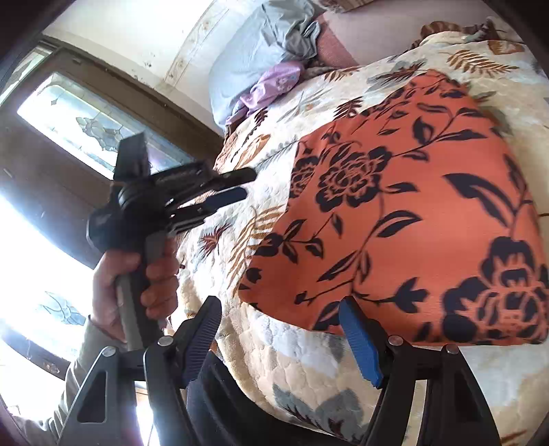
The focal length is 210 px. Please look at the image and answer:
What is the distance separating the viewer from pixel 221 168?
0.655 m

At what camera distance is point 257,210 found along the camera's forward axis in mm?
338

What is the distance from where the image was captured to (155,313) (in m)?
0.145

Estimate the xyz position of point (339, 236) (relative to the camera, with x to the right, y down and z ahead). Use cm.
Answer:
(4.7, -0.4, 15.8)

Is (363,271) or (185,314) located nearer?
(363,271)

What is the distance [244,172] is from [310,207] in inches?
3.01

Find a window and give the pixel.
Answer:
[89, 124]

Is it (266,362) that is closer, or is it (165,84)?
(266,362)

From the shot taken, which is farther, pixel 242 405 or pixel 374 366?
pixel 242 405

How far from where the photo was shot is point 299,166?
0.235 metres

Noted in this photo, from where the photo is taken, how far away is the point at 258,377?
0.195 metres

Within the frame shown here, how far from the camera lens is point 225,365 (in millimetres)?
234

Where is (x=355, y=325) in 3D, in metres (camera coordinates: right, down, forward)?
(0.037, 0.040, 0.089)

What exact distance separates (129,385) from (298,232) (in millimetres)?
168

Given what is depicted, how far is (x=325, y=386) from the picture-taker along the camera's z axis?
14.1 centimetres

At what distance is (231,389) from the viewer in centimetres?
20.9

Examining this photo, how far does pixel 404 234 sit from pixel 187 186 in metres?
0.170

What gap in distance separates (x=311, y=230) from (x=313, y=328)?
81 millimetres
